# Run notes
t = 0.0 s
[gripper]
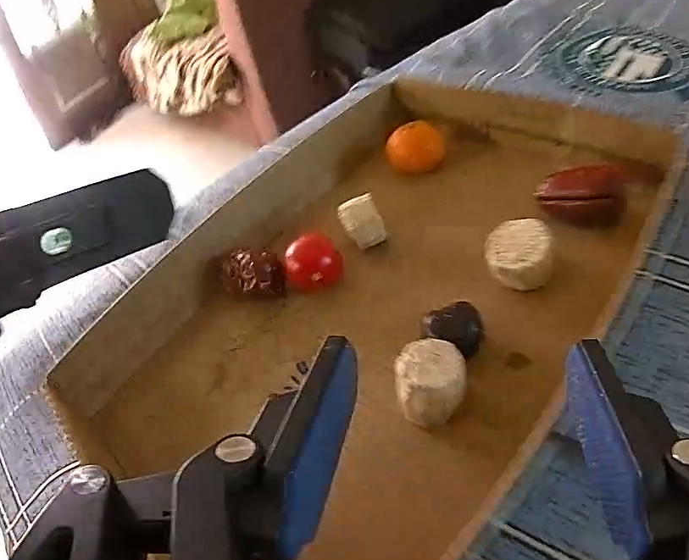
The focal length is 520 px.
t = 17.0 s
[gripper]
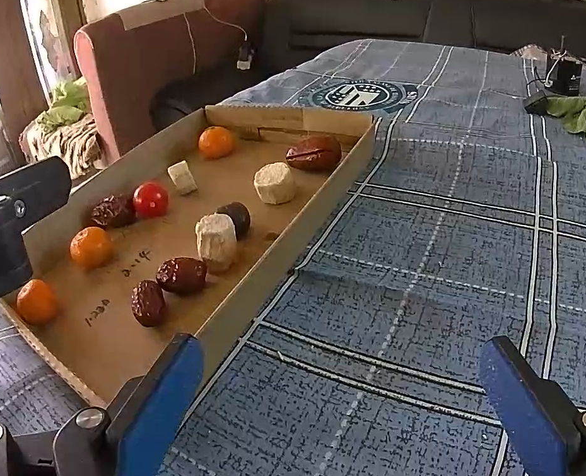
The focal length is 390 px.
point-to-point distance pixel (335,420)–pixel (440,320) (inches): 3.1
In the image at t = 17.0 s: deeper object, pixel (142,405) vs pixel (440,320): pixel (440,320)
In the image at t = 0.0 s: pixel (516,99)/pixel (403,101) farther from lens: pixel (403,101)
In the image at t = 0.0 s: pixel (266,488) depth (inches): 3.0
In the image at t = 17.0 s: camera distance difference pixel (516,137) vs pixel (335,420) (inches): 6.9
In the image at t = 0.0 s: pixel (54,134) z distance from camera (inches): 108.5
